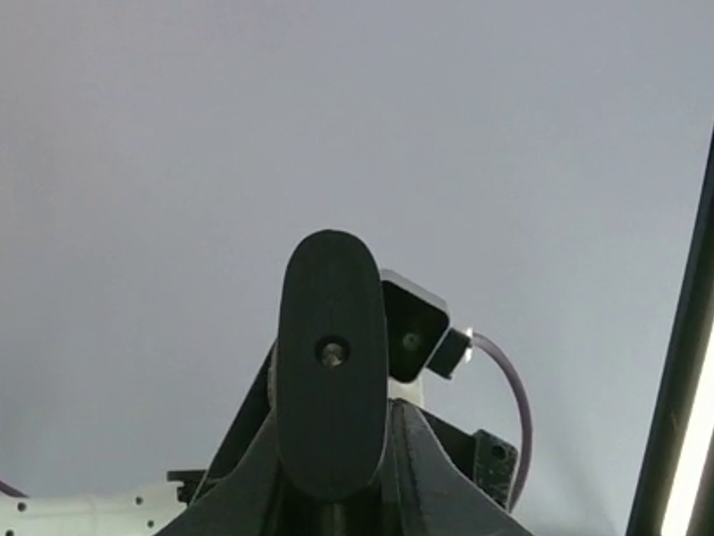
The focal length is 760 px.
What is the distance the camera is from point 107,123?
771 millimetres

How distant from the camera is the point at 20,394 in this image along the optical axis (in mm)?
815

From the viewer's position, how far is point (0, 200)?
76.5 cm

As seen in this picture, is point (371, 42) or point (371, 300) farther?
point (371, 42)

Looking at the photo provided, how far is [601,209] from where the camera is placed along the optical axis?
0.92m

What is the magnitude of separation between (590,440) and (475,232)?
342 millimetres

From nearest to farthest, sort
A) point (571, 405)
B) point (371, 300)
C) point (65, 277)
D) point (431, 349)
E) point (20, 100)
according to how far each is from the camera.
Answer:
point (371, 300)
point (431, 349)
point (20, 100)
point (65, 277)
point (571, 405)

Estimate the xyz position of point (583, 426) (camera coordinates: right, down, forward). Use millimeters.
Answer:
(299, 210, 991)

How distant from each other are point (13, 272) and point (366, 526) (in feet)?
2.54

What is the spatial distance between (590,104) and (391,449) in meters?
0.83

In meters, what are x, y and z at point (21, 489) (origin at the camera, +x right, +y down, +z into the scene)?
(-0.384, 0.253, 0.841)

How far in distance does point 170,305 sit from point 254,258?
0.11m

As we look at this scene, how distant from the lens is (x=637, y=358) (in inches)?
38.71

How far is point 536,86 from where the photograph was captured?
86.4 cm

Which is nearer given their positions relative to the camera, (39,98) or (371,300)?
(371,300)

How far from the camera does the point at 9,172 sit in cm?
76.1

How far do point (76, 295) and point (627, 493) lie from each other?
770 millimetres

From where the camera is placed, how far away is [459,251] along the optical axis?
89.1 cm

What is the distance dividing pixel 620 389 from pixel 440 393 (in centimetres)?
25.0

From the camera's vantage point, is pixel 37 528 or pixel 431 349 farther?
pixel 37 528

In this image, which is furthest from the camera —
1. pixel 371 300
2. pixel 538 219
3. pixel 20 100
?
pixel 538 219

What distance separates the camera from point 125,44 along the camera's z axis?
758 millimetres

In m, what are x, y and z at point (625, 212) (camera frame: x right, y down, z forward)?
(0.326, -0.066, 0.928)
